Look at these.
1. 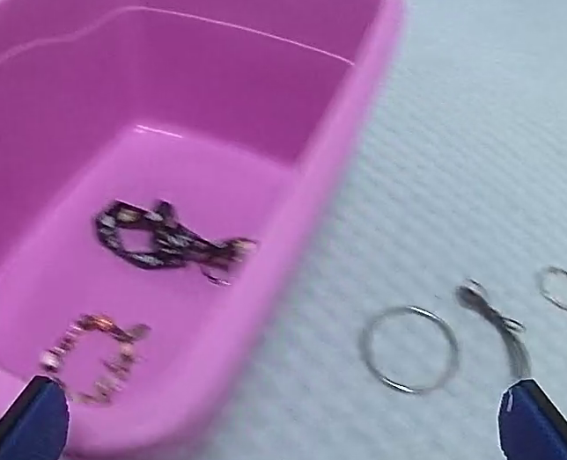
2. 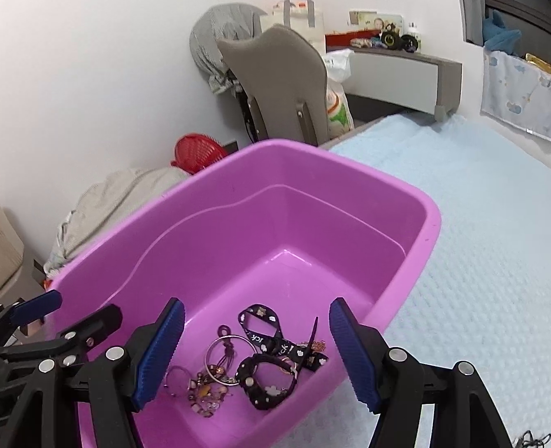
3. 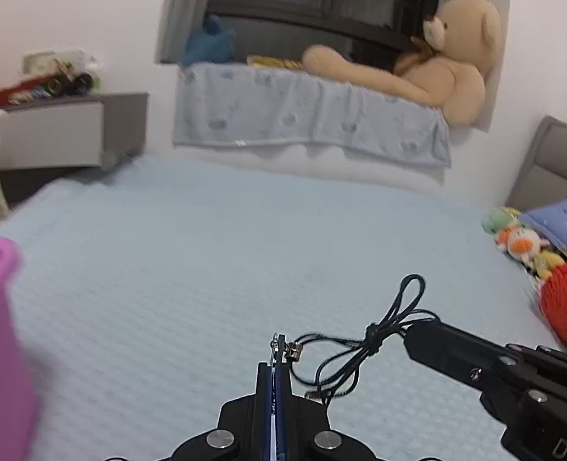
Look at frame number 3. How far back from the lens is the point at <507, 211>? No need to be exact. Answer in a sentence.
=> That's 123 centimeters.
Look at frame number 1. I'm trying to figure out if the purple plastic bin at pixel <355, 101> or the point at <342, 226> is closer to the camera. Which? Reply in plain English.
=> The purple plastic bin at pixel <355, 101>, by the look of it.
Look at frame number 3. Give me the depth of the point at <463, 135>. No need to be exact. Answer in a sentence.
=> The depth is 135 centimeters.
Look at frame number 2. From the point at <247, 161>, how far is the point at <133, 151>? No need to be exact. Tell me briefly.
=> approx 98 centimeters
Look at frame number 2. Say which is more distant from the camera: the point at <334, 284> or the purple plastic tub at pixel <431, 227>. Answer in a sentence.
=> That would be the point at <334, 284>.
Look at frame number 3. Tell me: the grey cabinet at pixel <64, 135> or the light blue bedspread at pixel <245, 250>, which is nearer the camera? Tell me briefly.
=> Going with the light blue bedspread.
